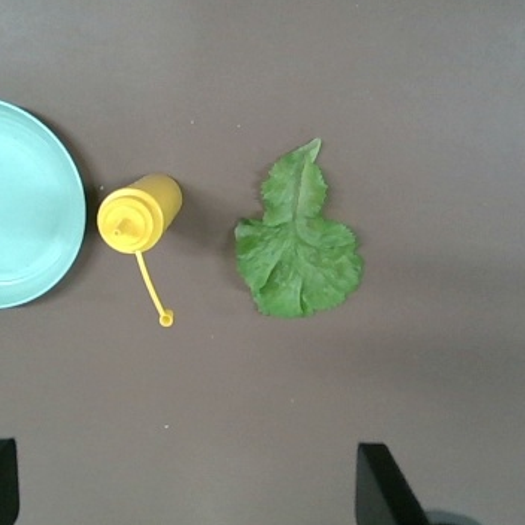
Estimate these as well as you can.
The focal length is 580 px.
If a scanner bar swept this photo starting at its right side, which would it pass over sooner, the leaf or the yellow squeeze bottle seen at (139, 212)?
the leaf

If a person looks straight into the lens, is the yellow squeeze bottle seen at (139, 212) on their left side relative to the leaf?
no

